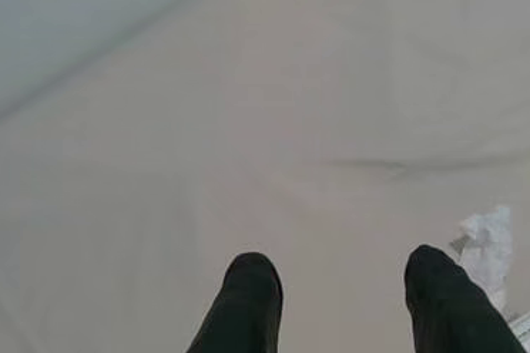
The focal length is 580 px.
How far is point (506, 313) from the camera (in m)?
0.426
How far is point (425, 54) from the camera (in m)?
0.660
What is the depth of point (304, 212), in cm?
54.9
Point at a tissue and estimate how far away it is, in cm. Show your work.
Position in the image: (489, 248)
Opposite edges: (449, 250), (510, 259)
Span in the image = sqrt((510 - 449)^2 + (259 - 250)^2) = 62 px
Actual span ≈ 4.7 cm
Distance from the camera = focal length * actual span / span in the image = 580 * 4.7 / 62 = 44.0 cm
